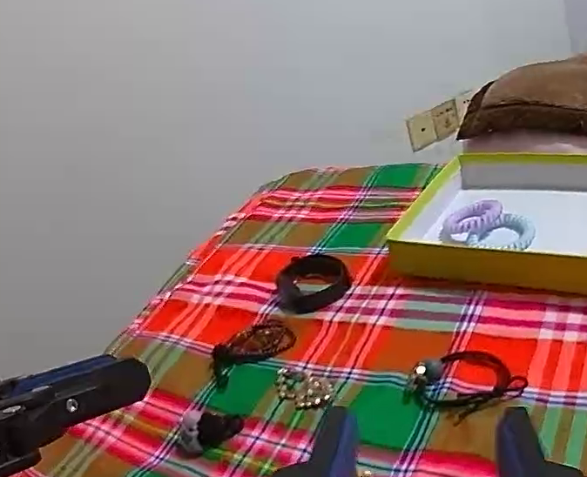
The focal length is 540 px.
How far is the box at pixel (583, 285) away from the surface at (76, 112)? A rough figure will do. Around 91 centimeters
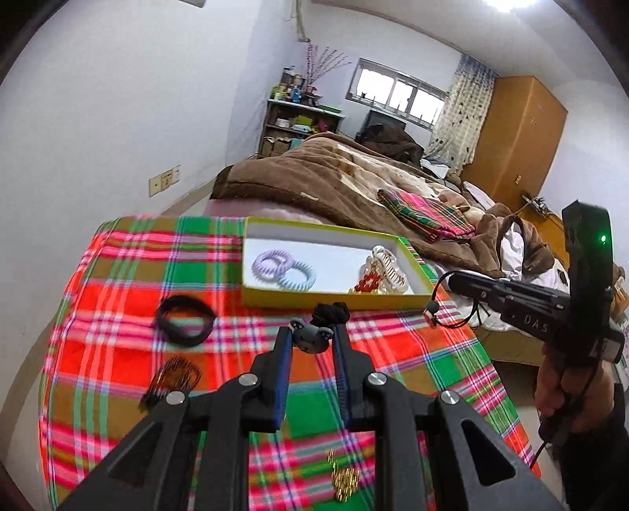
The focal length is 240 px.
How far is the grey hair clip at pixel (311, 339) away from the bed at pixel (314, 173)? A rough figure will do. Around 59 centimeters
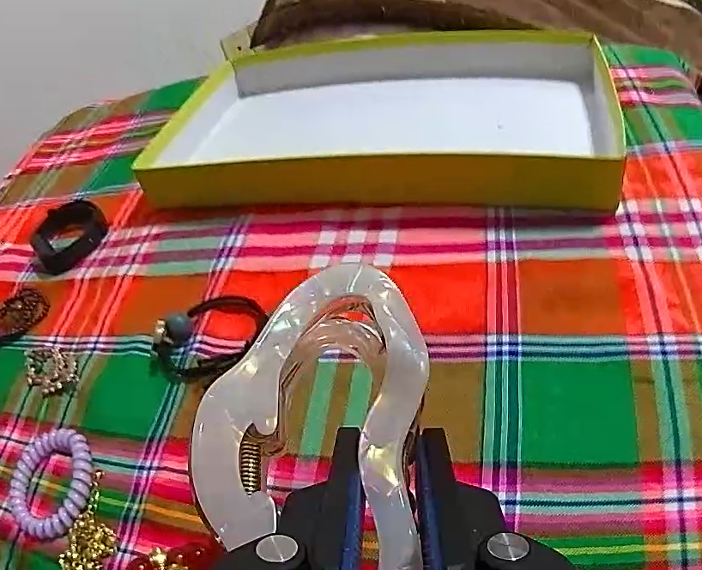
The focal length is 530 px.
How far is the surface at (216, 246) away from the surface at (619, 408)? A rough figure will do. Around 21 centimeters
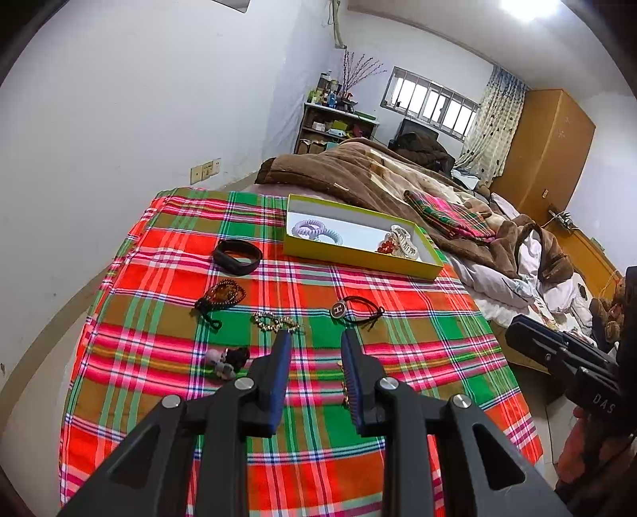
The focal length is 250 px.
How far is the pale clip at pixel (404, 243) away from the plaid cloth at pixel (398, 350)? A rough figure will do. Around 20 centimeters
